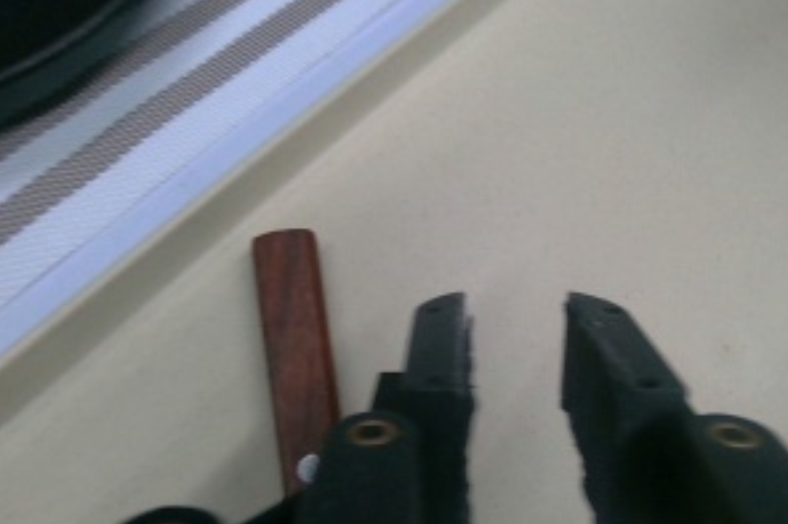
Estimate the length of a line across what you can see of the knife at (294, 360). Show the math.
Physical size ≈ 1.5 cm
Edges: (268, 364), (331, 355)
Size in the image = √((331 − 268)² + (364 − 355)²) = 64 px
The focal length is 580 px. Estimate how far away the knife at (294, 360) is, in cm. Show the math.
Distance from the camera = focal length × physical size / size in the image = 580 × 1.5 / 64 = 13.6 cm
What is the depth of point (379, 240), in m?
0.163
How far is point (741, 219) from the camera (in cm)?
18.3
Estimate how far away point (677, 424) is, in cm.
7.4
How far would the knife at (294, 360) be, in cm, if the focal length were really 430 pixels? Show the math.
Distance from the camera = focal length × physical size / size in the image = 430 × 1.5 / 64 = 10.1 cm
